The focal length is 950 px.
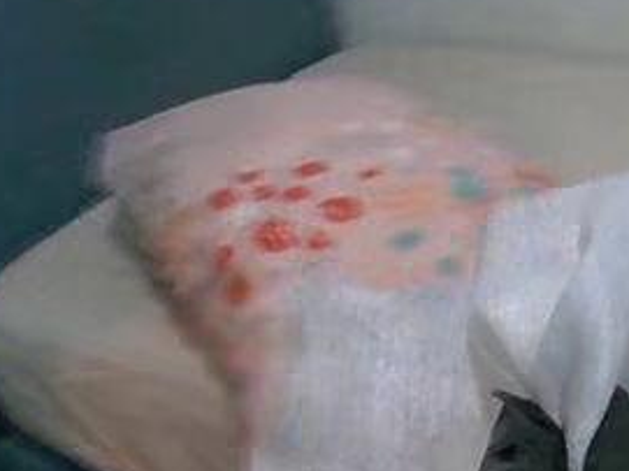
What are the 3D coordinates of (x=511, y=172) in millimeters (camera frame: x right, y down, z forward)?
(176, -56, 836)

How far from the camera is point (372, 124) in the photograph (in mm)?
927

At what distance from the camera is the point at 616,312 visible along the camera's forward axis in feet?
0.297

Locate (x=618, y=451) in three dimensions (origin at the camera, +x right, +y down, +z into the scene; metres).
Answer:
(0.027, 0.019, 0.079)

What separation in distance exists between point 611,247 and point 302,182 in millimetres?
755

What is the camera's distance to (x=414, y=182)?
2.668 ft

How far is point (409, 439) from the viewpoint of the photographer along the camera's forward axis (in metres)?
0.127

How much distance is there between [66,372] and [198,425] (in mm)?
187

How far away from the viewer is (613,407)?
0.286 ft

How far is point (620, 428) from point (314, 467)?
0.062m

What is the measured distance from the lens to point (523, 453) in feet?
0.271

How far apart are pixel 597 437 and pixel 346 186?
74.3 cm

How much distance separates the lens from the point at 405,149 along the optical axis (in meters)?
0.873

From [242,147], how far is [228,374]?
238 millimetres

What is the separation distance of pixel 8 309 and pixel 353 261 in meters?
0.505

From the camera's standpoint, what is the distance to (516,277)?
0.337 feet

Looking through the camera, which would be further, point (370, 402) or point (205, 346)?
point (205, 346)

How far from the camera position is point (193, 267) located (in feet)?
2.819

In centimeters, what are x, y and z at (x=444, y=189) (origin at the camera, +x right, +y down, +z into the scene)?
(11.0, -3.8, 79.6)
